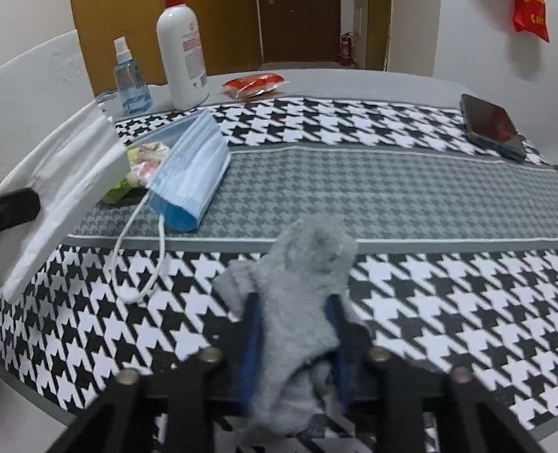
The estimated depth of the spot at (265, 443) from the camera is 89 millimeters.
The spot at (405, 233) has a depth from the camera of 162 millimeters.
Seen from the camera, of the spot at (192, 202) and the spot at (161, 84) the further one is the spot at (161, 84).
